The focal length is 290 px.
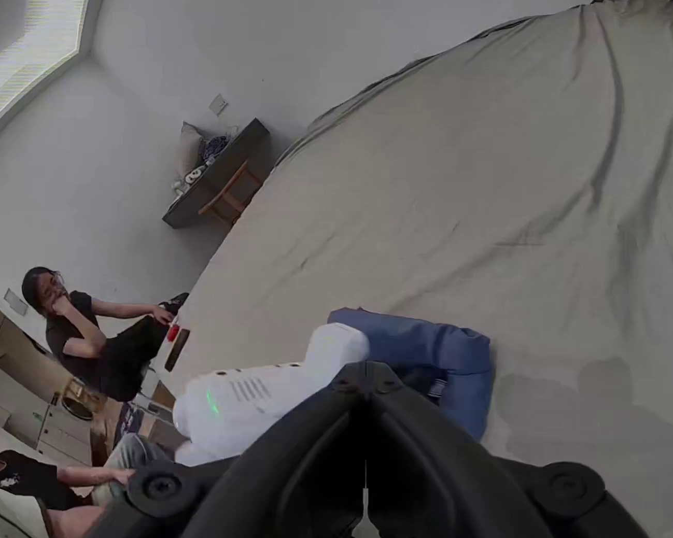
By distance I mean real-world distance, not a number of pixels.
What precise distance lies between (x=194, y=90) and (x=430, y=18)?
1.57 m

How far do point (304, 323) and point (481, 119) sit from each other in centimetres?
54.1

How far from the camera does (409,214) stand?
0.49 m

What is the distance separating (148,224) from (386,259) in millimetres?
2257

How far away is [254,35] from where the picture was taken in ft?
3.92

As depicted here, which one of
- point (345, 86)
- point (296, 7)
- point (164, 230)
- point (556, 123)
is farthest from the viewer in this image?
point (164, 230)

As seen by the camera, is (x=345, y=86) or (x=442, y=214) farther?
(x=345, y=86)

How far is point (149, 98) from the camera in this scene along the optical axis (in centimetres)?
178.7

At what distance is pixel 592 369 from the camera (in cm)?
18.8

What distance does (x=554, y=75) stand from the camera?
42.9 cm

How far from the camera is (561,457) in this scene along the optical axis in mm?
167

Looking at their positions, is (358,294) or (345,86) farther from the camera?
(345,86)

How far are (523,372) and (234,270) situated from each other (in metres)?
0.85

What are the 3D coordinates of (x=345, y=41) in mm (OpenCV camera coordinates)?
(19, -1057, 1104)

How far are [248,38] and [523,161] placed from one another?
5.132ft

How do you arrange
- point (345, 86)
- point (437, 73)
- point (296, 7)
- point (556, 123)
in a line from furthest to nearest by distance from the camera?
1. point (345, 86)
2. point (296, 7)
3. point (437, 73)
4. point (556, 123)

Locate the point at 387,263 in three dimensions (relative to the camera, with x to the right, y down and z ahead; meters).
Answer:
(0.080, -0.008, 0.459)

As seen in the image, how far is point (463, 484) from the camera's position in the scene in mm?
48

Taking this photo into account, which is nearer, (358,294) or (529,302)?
(529,302)

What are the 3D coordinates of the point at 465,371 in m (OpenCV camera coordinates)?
(0.120, 0.100, 0.252)

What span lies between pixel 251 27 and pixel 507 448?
181.2 cm

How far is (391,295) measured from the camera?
414mm

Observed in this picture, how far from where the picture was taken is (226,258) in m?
1.05
